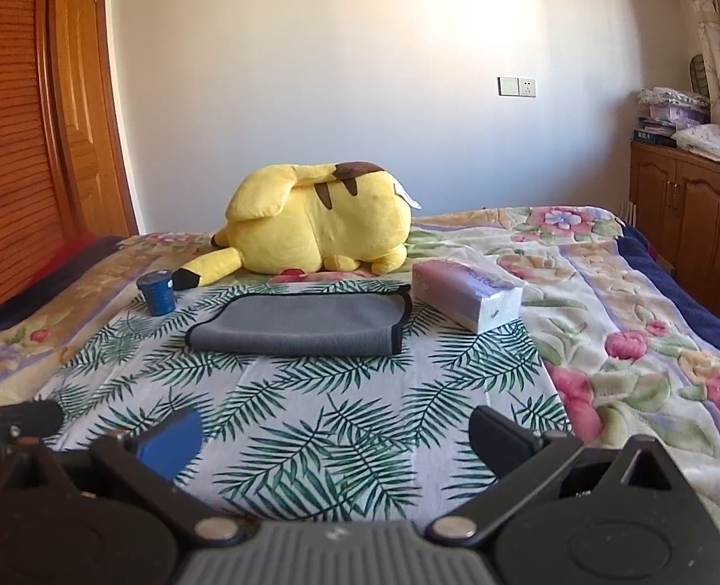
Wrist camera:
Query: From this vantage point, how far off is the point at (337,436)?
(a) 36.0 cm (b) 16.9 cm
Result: a
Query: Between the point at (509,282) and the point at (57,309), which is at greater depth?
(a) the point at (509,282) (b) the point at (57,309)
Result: b
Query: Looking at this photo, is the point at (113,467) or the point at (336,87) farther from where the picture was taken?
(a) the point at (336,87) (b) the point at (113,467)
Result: a
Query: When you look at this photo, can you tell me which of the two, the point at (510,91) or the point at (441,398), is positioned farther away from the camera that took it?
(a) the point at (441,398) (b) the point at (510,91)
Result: b
